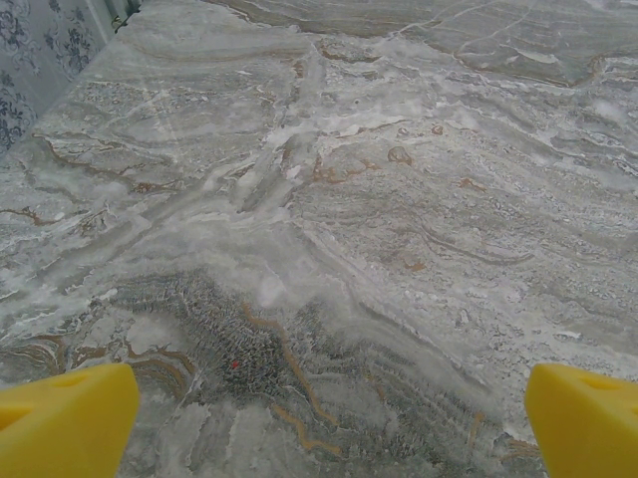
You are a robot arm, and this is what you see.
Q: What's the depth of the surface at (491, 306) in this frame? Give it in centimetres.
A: 16.6 cm
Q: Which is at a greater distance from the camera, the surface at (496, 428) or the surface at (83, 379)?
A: the surface at (496, 428)
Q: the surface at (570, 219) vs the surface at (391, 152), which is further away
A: the surface at (391, 152)
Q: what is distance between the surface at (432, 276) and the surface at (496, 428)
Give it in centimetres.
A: 6.5 cm
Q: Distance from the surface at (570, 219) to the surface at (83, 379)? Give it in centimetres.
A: 21.0 cm
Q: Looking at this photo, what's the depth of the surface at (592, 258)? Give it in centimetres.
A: 17.9 cm
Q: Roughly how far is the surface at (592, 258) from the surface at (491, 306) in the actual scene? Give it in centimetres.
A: 5.7 cm
